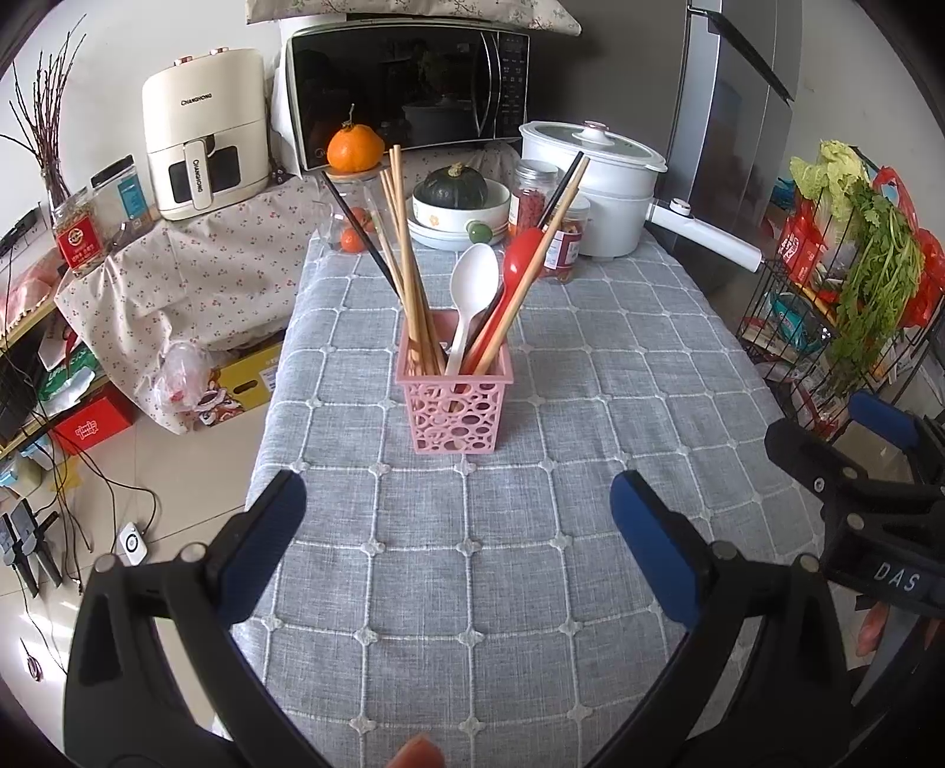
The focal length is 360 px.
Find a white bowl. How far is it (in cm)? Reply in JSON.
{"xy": [444, 220], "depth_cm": 47.3}
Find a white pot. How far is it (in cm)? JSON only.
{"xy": [618, 182], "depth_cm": 41.1}
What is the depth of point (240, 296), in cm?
58.9
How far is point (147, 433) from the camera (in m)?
0.64
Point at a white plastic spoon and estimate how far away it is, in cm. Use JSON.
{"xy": [473, 283], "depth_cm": 26.3}
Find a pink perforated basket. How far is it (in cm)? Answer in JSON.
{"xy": [454, 414], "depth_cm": 26.4}
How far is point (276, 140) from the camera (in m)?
0.50
